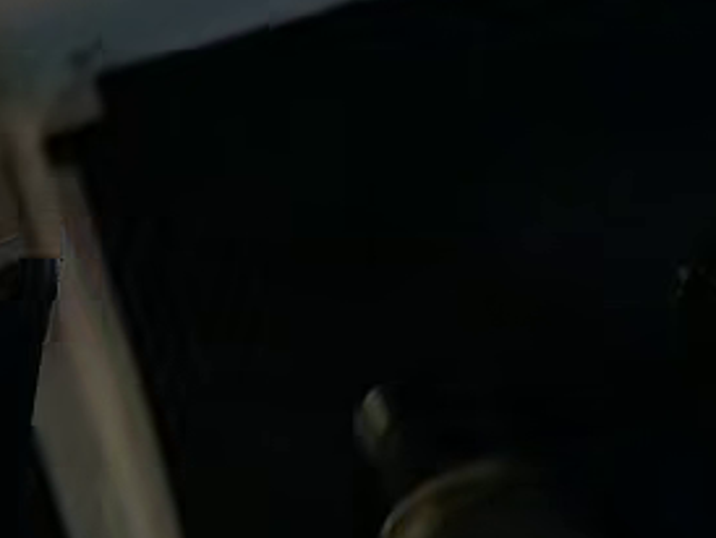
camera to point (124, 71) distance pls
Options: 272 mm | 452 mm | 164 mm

452 mm

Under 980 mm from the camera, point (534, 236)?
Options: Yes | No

Yes

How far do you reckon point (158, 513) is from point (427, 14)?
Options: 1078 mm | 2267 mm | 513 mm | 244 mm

244 mm

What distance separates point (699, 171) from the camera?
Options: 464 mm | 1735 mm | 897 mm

464 mm

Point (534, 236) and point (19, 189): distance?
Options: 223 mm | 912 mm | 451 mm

223 mm

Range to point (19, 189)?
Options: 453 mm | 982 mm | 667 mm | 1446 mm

453 mm

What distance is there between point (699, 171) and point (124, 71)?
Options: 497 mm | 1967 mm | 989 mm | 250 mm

250 mm

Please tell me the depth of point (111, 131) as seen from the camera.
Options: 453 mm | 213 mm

453 mm

